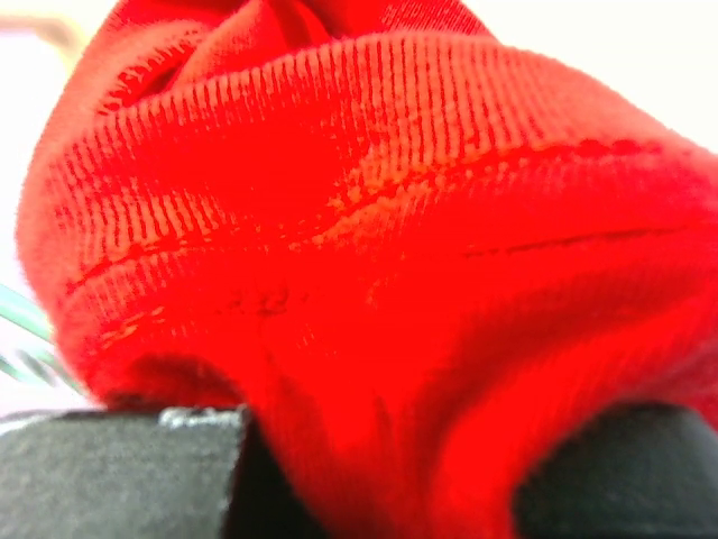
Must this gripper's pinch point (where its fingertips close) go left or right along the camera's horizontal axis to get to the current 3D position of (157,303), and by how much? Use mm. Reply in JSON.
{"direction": "left", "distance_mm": 26}

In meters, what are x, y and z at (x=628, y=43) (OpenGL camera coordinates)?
(0.138, 0.120, -0.226)

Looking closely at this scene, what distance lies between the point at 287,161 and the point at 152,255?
0.076ft

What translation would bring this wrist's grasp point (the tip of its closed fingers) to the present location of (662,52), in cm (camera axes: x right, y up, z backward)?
(15.4, 13.2, -7.1)

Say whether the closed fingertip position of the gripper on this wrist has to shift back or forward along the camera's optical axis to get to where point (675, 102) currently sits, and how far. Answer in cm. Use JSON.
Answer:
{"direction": "forward", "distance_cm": 7.2}

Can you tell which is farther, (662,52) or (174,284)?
(662,52)

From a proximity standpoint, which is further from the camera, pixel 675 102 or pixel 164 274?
pixel 675 102

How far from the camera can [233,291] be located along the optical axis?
6.1 cm

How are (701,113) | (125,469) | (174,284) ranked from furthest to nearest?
(701,113), (174,284), (125,469)

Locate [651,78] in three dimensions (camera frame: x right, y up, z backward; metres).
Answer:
(0.149, 0.101, -0.224)

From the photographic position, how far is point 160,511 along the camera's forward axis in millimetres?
29

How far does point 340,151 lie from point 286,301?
0.074 feet

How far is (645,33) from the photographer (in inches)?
8.74

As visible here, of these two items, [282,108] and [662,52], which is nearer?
[282,108]

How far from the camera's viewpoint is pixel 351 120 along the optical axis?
6.1cm

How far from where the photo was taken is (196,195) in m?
0.064

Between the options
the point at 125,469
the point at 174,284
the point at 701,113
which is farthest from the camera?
the point at 701,113

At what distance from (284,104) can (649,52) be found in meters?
0.242

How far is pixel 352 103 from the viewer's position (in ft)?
0.201

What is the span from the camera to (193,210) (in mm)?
64

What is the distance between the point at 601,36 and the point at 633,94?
0.036 meters

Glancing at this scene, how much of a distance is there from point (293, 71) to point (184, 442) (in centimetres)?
5.1

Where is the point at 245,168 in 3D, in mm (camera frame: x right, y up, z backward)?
(-17, 15, -64)

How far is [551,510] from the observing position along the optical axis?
29 mm

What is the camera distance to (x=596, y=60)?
0.769 ft

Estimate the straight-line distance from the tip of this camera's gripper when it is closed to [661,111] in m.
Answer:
0.201

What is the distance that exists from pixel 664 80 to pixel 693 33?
0.074 feet
